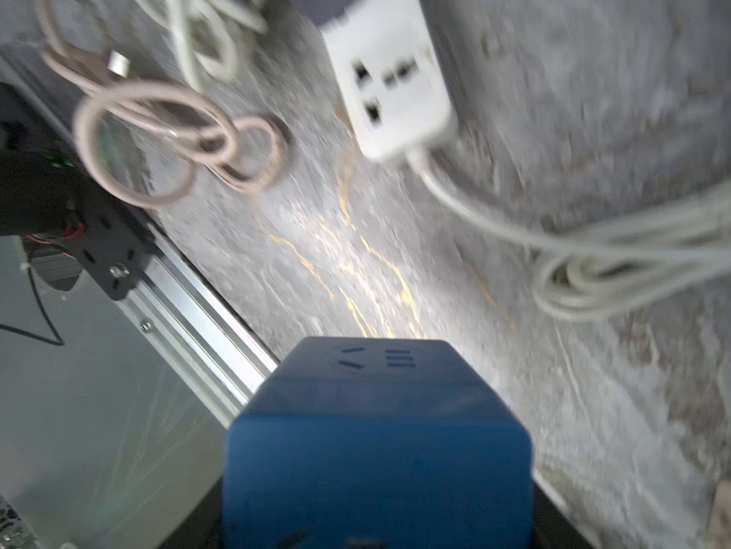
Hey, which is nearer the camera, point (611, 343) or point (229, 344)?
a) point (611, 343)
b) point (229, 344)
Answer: a) point (611, 343)
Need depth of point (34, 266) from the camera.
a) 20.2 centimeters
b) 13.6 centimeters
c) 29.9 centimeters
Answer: c) 29.9 centimeters
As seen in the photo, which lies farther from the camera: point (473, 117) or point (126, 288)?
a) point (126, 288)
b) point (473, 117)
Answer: a) point (126, 288)
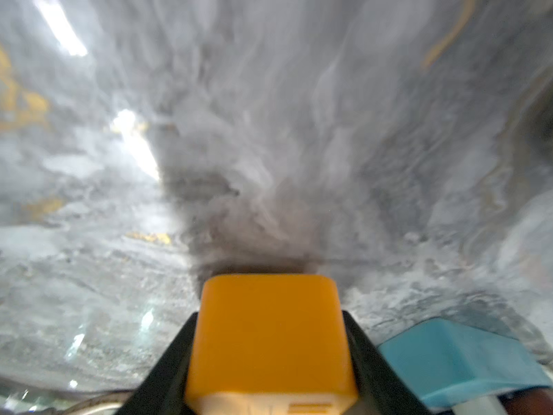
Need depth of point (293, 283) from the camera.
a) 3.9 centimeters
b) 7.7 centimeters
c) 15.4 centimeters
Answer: b) 7.7 centimeters
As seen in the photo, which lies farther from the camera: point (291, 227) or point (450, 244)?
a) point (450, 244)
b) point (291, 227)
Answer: a) point (450, 244)
